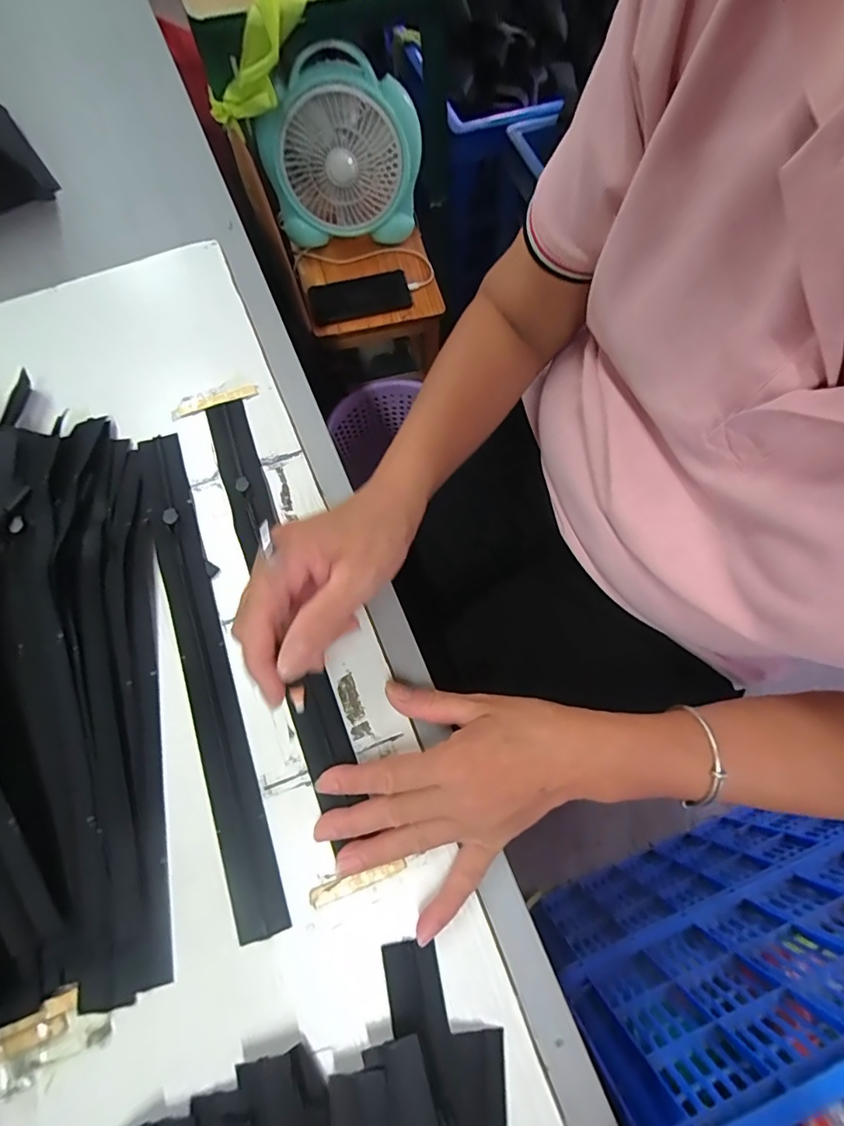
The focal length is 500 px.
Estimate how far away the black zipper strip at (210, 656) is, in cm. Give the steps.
Opposite edges: (159, 436), (265, 940)
Physical size across the view ≈ 35.5 cm
Apparent size = √((265 - 159)² + (940 - 436)²) = 515 px
Depth = focal length × physical size / apparent size = 500 × 35.5 / 515 = 34.5 cm
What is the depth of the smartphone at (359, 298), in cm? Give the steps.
Opposite edges: (309, 308), (409, 288)
Physical size across the view ≈ 17.4 cm
Apparent size = √((409 - 309)² + (308 - 288)²) = 102 px
Depth = focal length × physical size / apparent size = 500 × 17.4 / 102 = 85.3 cm
